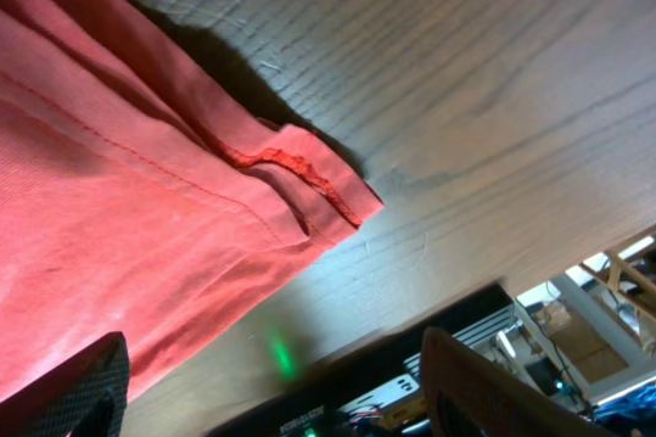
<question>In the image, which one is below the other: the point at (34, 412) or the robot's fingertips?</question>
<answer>the point at (34, 412)</answer>
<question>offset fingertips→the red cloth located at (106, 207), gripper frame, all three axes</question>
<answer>left 6 cm, up 1 cm and forward 6 cm</answer>
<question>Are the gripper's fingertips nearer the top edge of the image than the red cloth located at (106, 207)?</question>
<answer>no</answer>
